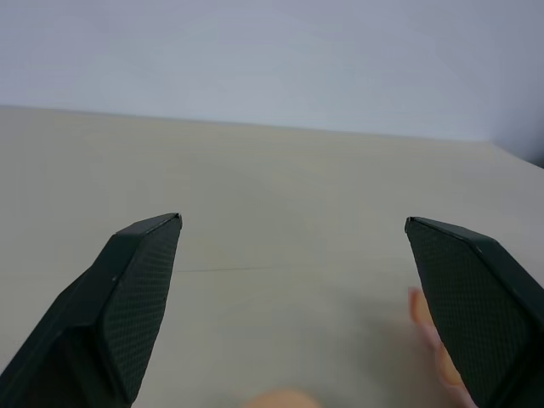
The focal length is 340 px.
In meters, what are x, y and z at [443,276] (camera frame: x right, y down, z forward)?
(0.043, 0.018, 0.083)

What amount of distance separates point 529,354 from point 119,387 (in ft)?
0.249

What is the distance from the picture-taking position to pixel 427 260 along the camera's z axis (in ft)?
0.299

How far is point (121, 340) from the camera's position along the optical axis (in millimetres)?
64

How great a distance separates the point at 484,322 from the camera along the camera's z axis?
6.8 cm

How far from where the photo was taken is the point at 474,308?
0.070 m

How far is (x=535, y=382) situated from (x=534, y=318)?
11mm

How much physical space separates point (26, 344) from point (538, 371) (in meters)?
0.088

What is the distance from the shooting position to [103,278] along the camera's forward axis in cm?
6.4

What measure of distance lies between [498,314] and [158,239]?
2.97 inches

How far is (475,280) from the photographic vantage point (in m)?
0.070

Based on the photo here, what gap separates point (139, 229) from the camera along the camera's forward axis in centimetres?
7.9

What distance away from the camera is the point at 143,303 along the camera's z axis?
0.239ft

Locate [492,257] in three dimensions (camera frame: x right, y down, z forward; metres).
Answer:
(0.046, 0.011, 0.070)

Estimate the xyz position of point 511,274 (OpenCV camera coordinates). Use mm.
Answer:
(48, 14, 66)

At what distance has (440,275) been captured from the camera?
0.275ft

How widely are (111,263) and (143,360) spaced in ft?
0.081
